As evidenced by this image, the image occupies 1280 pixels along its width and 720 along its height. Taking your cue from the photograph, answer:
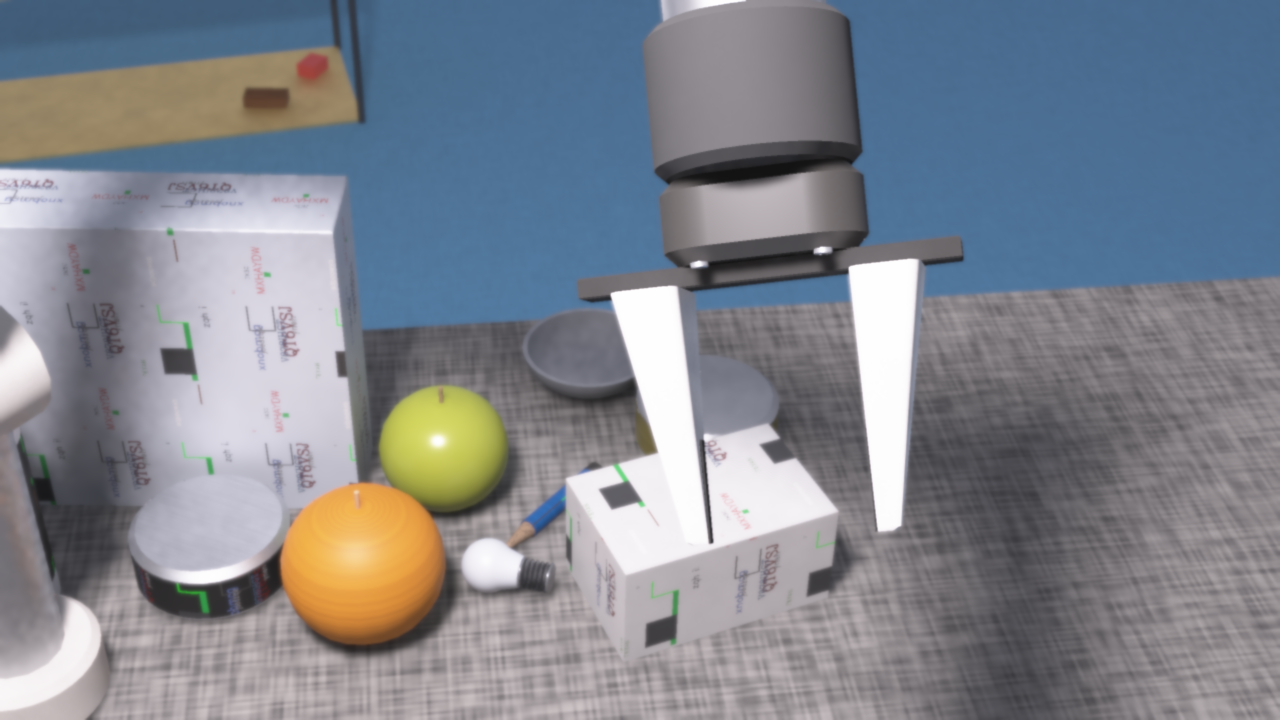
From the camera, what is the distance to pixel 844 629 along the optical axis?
88.9cm

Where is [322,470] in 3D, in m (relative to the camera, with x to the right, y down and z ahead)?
(-0.178, 0.062, 0.936)

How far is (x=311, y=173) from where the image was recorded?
255.6 cm

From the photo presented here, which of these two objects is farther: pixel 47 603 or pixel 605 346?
pixel 605 346

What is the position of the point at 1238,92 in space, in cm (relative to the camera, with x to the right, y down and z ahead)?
(101.8, -45.5, 284.4)

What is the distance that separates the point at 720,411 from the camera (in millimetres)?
979

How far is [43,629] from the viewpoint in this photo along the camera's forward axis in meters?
0.80

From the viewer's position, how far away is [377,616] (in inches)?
32.76

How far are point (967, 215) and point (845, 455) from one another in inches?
61.74

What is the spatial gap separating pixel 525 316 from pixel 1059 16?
134.9 centimetres

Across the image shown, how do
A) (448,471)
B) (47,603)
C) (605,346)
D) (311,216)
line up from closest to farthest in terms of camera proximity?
(47,603) → (311,216) → (448,471) → (605,346)

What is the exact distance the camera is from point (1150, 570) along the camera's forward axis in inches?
36.65

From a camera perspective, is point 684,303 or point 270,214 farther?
point 270,214

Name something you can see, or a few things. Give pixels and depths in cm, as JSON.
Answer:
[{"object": "can", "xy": [210, 546], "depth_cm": 87.8}, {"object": "box", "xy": [699, 583], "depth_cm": 85.5}]

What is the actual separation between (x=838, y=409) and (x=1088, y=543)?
0.577ft

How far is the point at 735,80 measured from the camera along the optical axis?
0.44m

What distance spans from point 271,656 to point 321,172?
177.7 centimetres

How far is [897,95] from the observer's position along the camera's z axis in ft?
9.20
